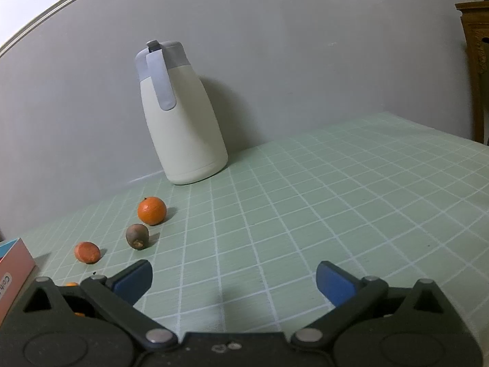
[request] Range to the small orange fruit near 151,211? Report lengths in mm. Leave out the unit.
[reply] 336
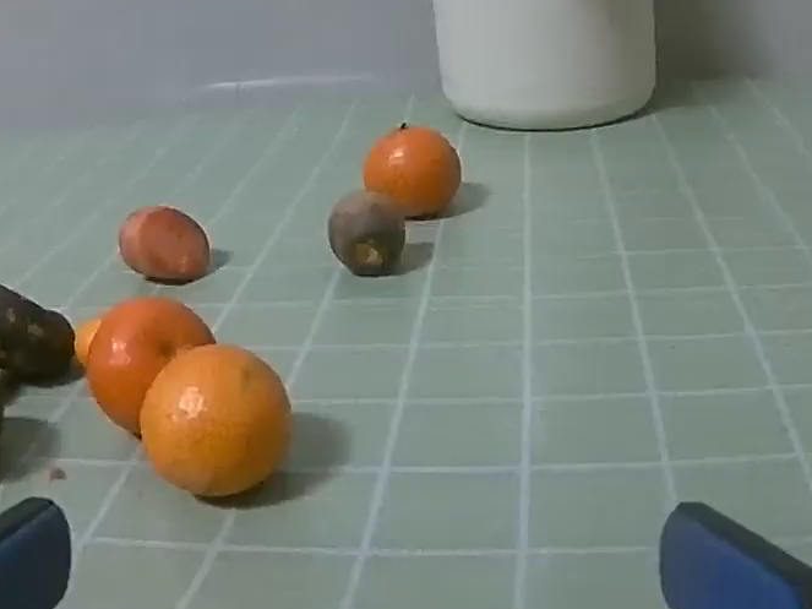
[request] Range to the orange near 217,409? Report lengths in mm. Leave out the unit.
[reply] 218
